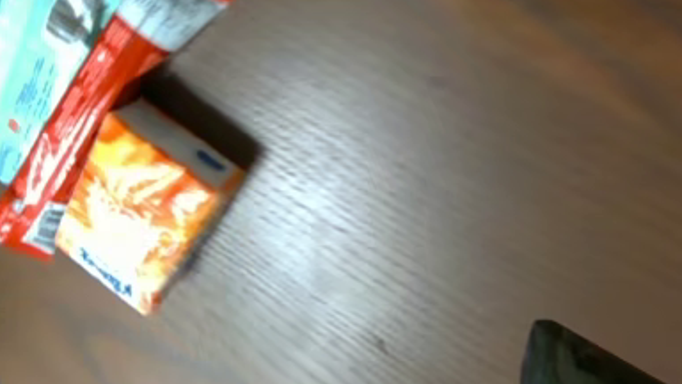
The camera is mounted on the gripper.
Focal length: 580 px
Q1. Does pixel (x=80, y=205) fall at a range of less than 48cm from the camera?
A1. Yes

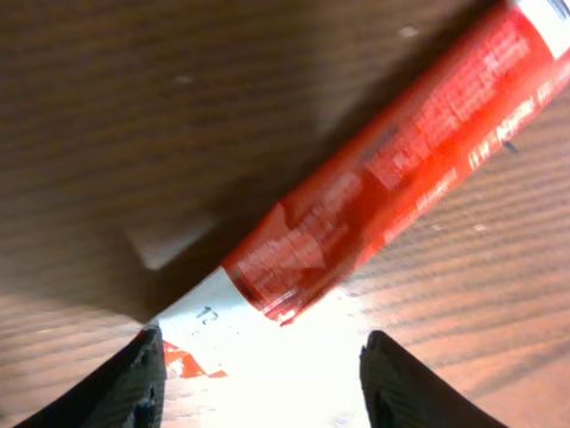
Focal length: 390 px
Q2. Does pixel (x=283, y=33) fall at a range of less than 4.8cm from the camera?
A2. No

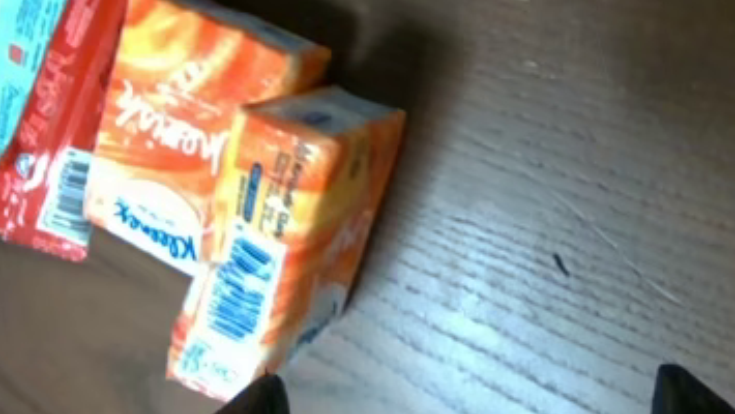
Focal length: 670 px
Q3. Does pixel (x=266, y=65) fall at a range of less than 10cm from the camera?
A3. No

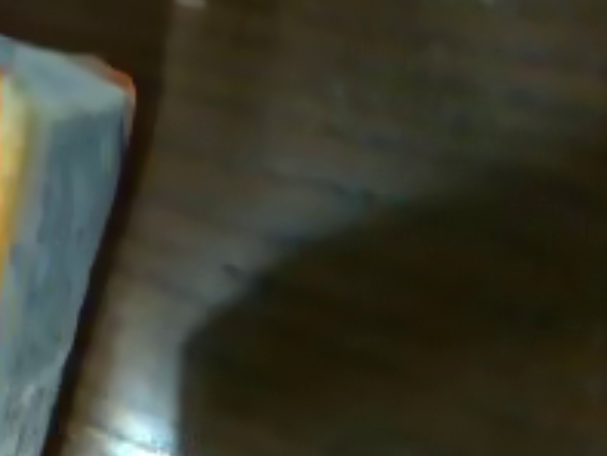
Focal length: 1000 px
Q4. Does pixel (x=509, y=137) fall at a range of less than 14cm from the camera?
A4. Yes

